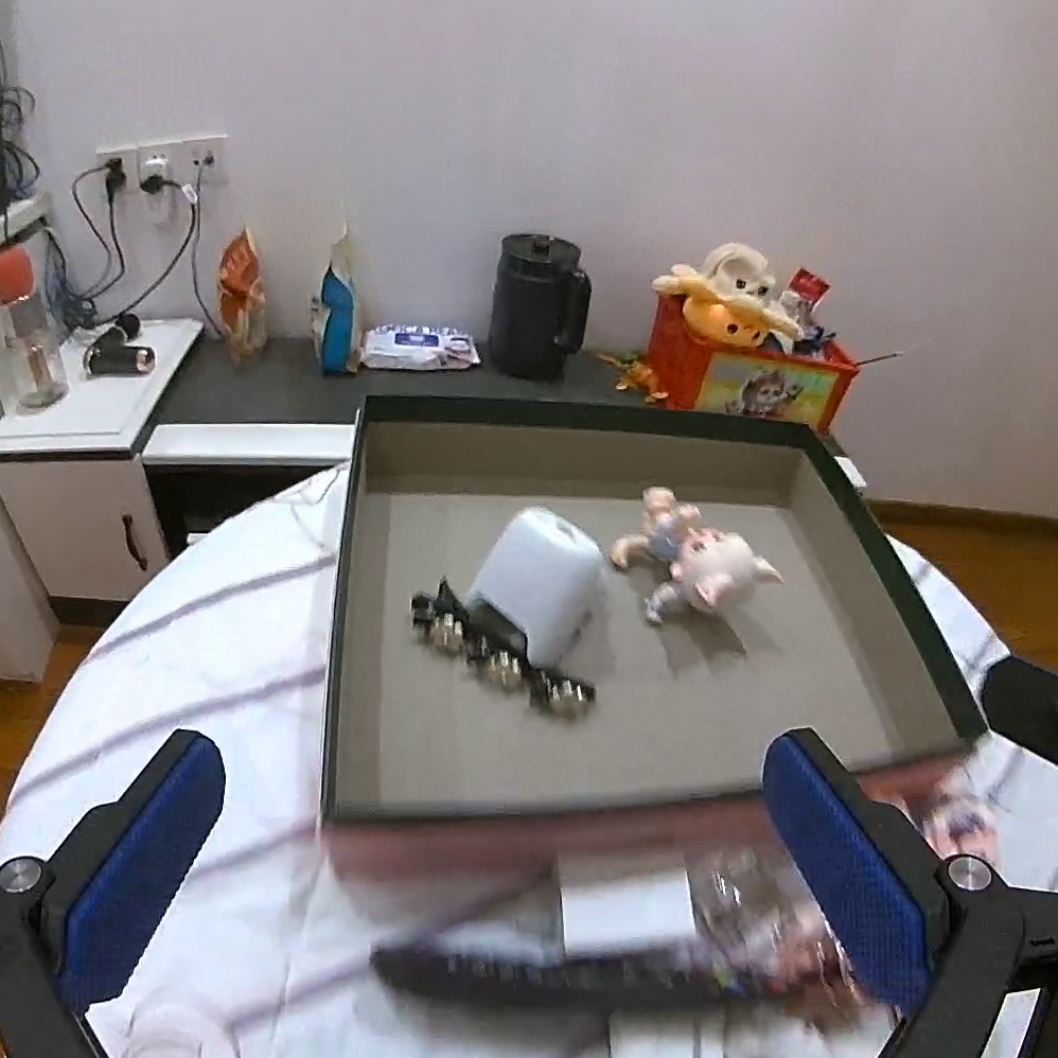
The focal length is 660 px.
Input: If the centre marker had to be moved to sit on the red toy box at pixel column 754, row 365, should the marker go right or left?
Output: right
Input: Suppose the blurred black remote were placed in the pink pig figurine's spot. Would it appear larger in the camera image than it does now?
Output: no
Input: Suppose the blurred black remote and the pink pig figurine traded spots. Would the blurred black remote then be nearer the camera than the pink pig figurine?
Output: no
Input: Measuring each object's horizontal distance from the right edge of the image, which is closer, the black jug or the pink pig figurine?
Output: the pink pig figurine
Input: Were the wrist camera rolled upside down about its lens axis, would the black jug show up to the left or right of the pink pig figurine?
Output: right
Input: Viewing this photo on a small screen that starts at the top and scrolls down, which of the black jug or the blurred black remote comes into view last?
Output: the blurred black remote
